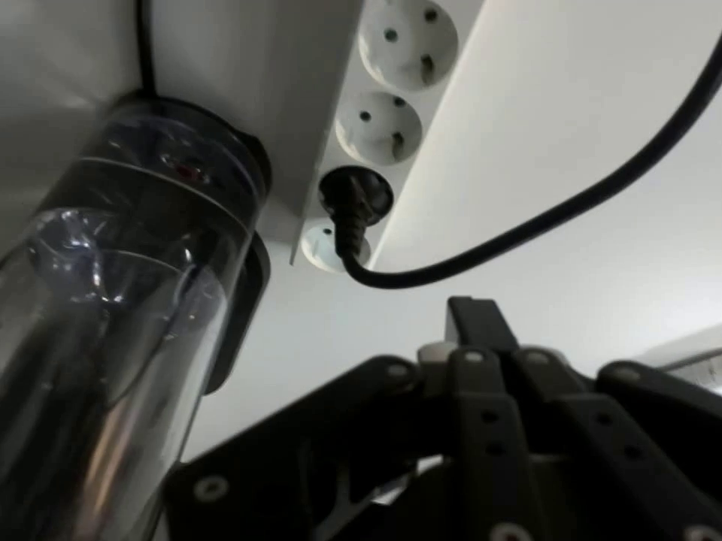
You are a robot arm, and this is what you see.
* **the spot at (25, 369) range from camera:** 20.1 centimeters.
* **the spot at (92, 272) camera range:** 22.9 centimeters.
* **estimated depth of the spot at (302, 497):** 8.7 centimeters.
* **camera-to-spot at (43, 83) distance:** 30.1 centimeters.
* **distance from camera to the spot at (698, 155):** 29.0 centimeters.
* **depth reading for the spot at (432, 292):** 39.9 centimeters.
